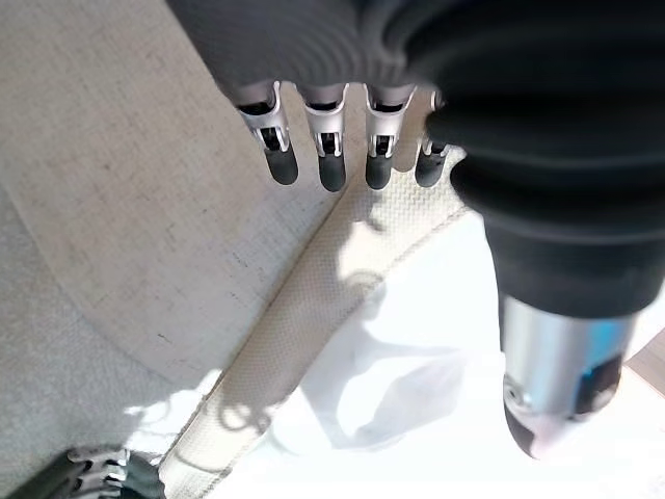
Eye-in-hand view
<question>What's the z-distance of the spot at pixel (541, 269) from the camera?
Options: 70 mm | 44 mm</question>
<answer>70 mm</answer>
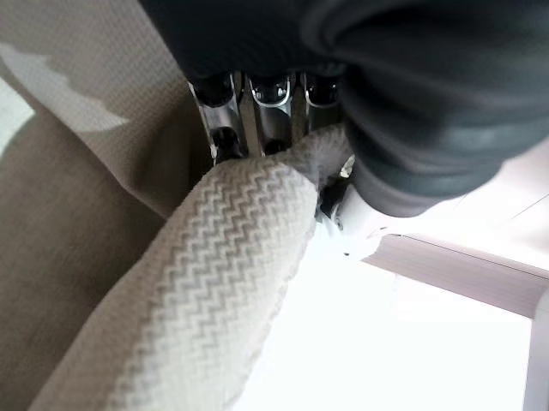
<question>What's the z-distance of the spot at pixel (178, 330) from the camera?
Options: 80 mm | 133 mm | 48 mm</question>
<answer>80 mm</answer>
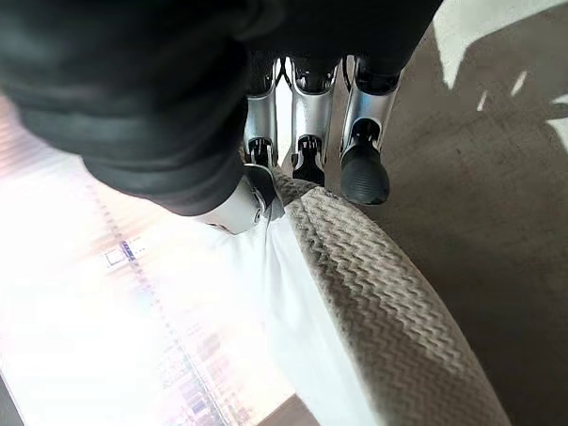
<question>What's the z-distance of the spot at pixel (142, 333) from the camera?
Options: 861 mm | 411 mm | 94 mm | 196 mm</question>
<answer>861 mm</answer>
